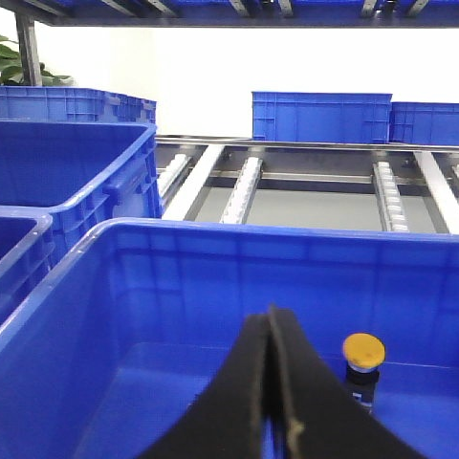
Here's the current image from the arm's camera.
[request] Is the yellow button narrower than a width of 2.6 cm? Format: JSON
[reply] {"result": false}
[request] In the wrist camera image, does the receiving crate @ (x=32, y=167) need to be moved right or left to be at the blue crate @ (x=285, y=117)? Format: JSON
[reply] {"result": "right"}
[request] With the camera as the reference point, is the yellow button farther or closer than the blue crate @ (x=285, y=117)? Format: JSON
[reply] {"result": "closer"}
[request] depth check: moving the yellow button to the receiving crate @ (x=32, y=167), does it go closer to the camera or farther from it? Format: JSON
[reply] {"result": "farther"}
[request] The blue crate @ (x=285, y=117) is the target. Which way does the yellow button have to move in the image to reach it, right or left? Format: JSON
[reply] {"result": "left"}
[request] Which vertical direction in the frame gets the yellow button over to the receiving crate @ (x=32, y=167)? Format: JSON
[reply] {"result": "up"}
